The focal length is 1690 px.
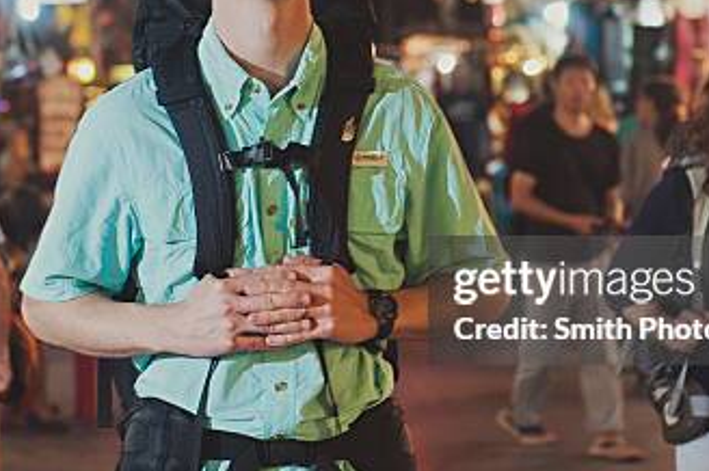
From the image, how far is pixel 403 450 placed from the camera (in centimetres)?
307

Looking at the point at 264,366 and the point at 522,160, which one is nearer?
the point at 264,366

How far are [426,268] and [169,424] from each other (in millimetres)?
592

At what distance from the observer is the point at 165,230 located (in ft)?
9.82

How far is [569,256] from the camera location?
5381mm

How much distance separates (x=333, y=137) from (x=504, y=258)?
43 cm

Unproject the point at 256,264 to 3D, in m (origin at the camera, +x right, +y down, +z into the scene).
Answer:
(-0.17, 0.05, 2.96)

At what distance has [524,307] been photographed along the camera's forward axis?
4.25 m

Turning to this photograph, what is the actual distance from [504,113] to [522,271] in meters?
17.1

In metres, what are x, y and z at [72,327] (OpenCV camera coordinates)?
(-0.51, 0.17, 3.06)

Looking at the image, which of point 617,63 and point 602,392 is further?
point 617,63

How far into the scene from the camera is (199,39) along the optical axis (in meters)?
3.15

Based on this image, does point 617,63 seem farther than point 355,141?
Yes

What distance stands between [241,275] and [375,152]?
0.38 metres

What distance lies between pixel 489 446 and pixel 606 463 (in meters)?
0.75

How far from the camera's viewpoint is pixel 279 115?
3.03m

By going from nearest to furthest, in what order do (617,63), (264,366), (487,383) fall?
(264,366) → (487,383) → (617,63)

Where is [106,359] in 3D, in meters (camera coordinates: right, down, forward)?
(-0.46, 0.23, 3.18)

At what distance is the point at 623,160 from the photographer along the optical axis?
11479 mm

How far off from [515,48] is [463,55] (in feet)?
25.0

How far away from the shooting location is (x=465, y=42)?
3368cm

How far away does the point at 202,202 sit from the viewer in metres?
2.93

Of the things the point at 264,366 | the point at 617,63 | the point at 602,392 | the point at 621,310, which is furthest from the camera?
the point at 617,63
